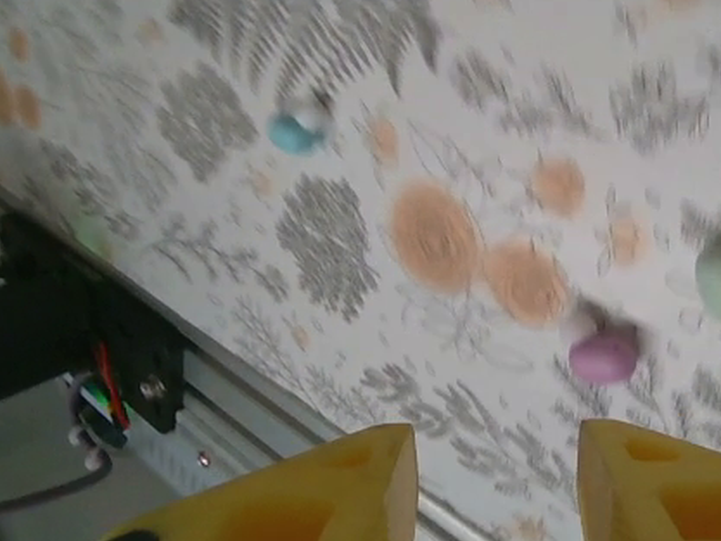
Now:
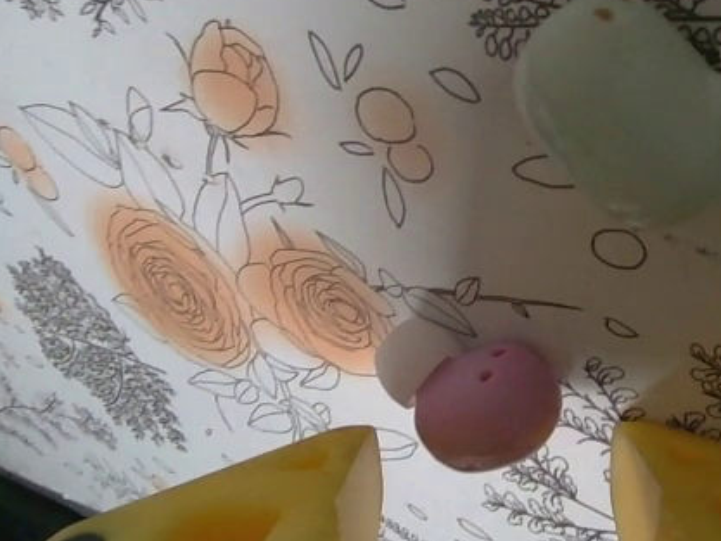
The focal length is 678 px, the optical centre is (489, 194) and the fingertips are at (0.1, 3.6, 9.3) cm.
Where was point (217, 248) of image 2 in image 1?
[484, 236]
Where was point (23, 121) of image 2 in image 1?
[404, 127]
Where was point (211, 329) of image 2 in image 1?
[442, 269]
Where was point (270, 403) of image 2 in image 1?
[448, 318]
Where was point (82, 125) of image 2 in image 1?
[446, 150]
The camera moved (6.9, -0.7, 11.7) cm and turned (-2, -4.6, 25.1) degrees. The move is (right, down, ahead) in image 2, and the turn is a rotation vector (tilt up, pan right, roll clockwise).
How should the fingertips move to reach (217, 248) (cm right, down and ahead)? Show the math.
In image 1: (484, 236)
Lens distortion: small
Corrected for the turn = (484, 236) rotated by (2, 4.6, -25.1) degrees = (550, 200)
Parallax in x = 550 − 217 = 333 px
Pixels from centre = 550 − 489 = 61 px
Depth = (focal length × move right − pixels from centre × move ahead) ÷ parallax = (678 × 6.9 − 61 × 11.7) ÷ 333 = (4678.2 − 713.7) ÷ 333 = 3964.5 ÷ 333 = 11.9 cm
Right of the camera = (x − centre x) × depth ÷ focal length = (217 − 489) × 11.9 ÷ 678 = -4.8 cm
Down from the camera = (y − centre y) × depth ÷ focal length = (248 − 194) × 11.9 ÷ 678 = 0.9 cm
From the fingertips = (right, down, depth) − fingertips = (-4.8, 0.9, 11.9) − (0.1, 3.6, 9.3) = (-4.9, -2.7, 2.6) cm
Between the fingers? no
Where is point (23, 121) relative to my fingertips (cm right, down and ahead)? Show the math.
In image 1: (404, 127)
Lens distortion: small
Corrected for the turn = (404, 127) rotated by (2, 4.6, -25.1) degrees = (432, 135)
Parallax in x = 432 − 23 = 409 px
Pixels from centre = 432 − 489 = -57 px
Depth = (focal length × move right − pixels from centre × move ahead) ÷ parallax = (678 × 6.9 − (-57) × 11.7) ÷ 409 = (4678.2 − (-666.9)) ÷ 409 = 5345.1 ÷ 409 = 13.1 cm
Right of the camera = (x − centre x) × depth ÷ focal length = (23 − 489) × 13.1 ÷ 678 = -9.0 cm
Down from the camera = (y − centre y) × depth ÷ focal length = (121 − 194) × 13.1 ÷ 678 = -1.4 cm
From the fingertips = (right, down, depth) − fingertips = (-9.0, -1.4, 13.1) − (0.1, 3.6, 9.3) = (-9.1, -5.0, 3.8) cm
Between the fingers? no
